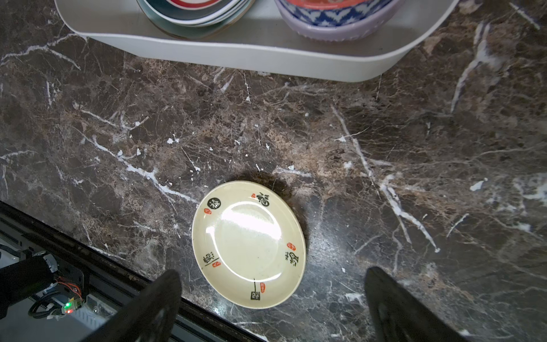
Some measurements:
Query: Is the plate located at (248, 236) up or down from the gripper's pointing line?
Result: down
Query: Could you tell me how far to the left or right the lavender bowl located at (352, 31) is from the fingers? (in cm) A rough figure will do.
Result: right: 6 centimeters
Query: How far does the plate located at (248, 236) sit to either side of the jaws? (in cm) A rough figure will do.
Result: left: 3 centimeters
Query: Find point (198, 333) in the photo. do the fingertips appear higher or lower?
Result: higher
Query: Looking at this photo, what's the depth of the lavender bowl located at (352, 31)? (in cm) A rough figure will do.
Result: 14 centimeters
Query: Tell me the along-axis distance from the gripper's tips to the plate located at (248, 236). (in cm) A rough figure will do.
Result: 12 centimeters
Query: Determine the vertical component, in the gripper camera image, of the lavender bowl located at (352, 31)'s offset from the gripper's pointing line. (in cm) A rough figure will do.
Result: up: 11 centimeters
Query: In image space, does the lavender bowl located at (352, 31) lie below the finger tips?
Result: no
